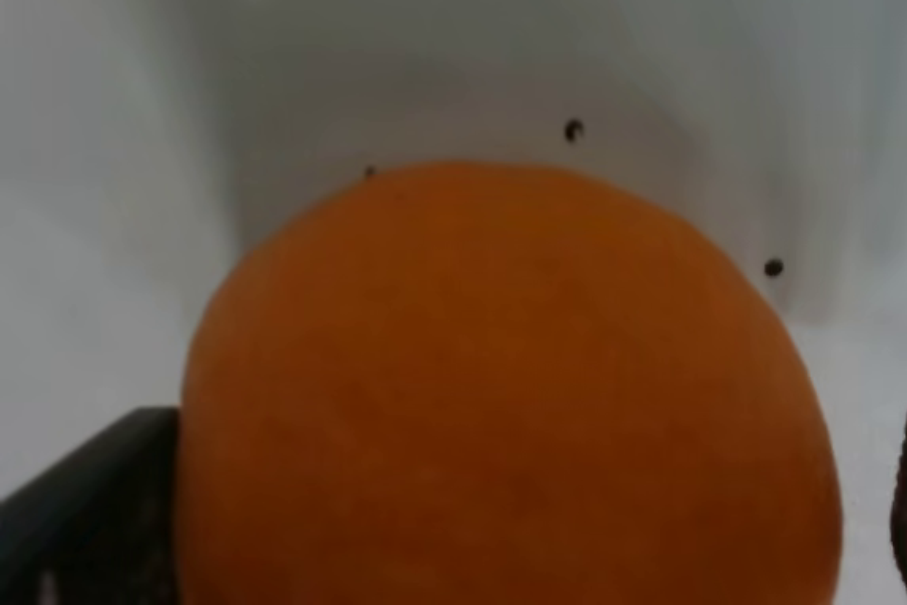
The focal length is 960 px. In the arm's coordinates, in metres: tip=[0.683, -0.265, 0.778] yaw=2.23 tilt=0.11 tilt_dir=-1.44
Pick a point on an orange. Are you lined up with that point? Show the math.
Orange: at (508, 399)
Going straight down, the gripper lands at: (529, 466)
Gap right in the image: about -0.002 m
Gap up in the image: about 0.017 m
Image right, in the arm's axes = (cos(yaw), sin(yaw)) = (cos(2.23), sin(2.23)) = (-0.612, 0.790)
Image up, in the arm's axes = (-sin(yaw), cos(yaw)) = (-0.790, -0.612)
Move = gap right * image right + gap up * image up = -0.002 * (-0.612, 0.790) + 0.017 * (-0.790, -0.612) = (-0.012, -0.012) m
Target = tip + move = (0.683, -0.265) + (-0.012, -0.012) = (0.671, -0.277) m
Length of the move = sqrt((-0.012)^2 + (-0.012)^2) = 0.017 m
Lined up (within 0.02 m)? 0.017 < 0.02, so yes
